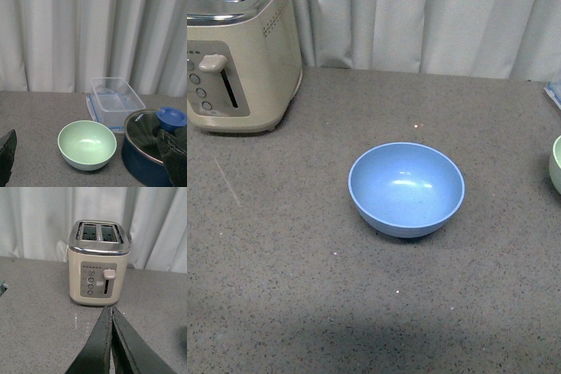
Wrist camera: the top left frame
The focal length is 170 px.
Robot, how far forward along the gripper's axis is the lidded pot near [146, 162] from your fingertips? Tell me briefly.
Approx. 13.9 centimetres.
The gripper should point straight at the lidded pot near [146, 162]. How far must it move in each in-plane direction? Answer in a sentence.
Translate 13.8 centimetres to the right and 20.0 centimetres down.
